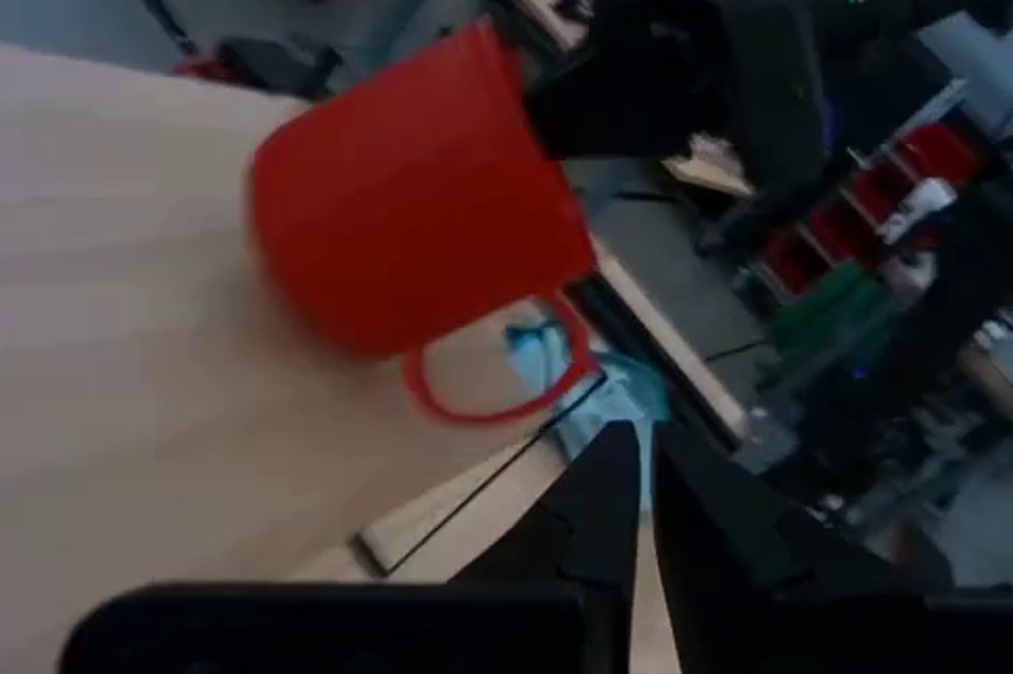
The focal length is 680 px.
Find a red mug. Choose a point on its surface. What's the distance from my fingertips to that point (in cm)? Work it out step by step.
Where the fingertips would meet: pixel (656, 461), depth ≈ 11.0 cm
Red mug: pixel (418, 228), depth ≈ 18.9 cm
Ahead = object depth - fingertip depth = 18.9 - 11.0 = 7.9 cm
Right of the fingertips ≈ -5.9 cm
Down from the fingertips ≈ -5.1 cm
Total distance = sqrt(ahead^2 + right^2 + down^2) = sqrt(7.9^2 + (-5.9)^2 + (-5.1)^2) = 11.1 cm
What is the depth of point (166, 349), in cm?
19.1
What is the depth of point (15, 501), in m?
0.143
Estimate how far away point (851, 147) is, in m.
4.059
